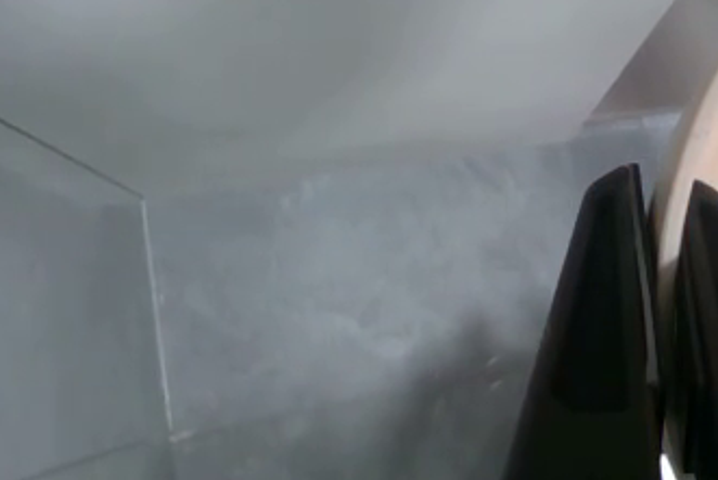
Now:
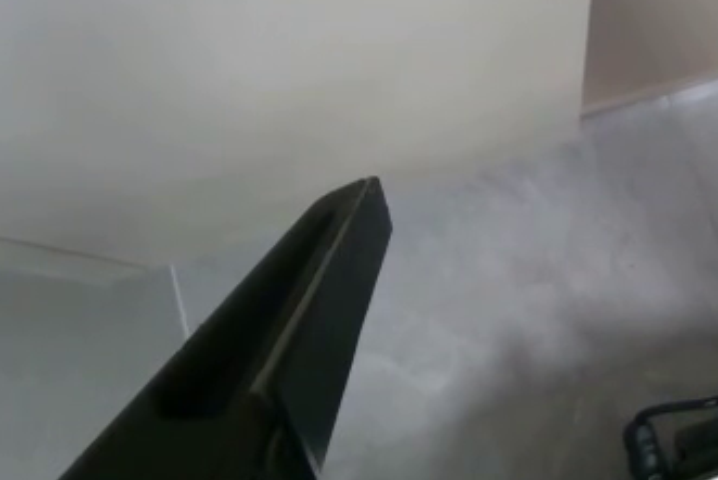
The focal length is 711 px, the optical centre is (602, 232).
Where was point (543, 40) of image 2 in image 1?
[596, 59]
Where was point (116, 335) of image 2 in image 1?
[98, 259]
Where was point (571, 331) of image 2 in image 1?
[529, 318]
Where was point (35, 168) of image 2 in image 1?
[139, 90]
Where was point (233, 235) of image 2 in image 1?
[234, 180]
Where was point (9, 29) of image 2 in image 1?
out of view
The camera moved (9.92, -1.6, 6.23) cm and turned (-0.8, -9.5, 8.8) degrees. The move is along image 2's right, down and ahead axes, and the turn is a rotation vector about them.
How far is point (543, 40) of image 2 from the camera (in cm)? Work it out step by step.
Match in image 1: (596, 59)
Lens distortion: small
Corrected for the turn = (596, 59) rotated by (0.8, 9.5, -8.8) degrees = (687, 41)
Shift in x = 687 − 543 = 144 px
Pixels from centre = 687 − 602 = 85 px
Depth = (focal length × move right − pixels from centre × move ahead) / shift = (711 × 9.92 − 85 × 6.23) / 144 = (7053.12 − 529.55) / 144 = 6523.57 / 144 = 45.3 cm
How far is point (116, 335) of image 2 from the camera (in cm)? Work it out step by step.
Match in image 1: (98, 259)
Lens distortion: small
Corrected for the turn = (98, 259) rotated by (0.8, 9.5, -8.8) degrees = (266, 308)
Shift in x = 266 − 116 = 150 px
Pixels from centre = 266 − 602 = -336 px
Depth = (focal length × move right − pixels from centre × move ahead) / shift = (711 × 9.92 − (-336) × 6.23) / 150 = (7053.12 − (-2093.28)) / 150 = 9146.4 / 150 = 61.0 cm
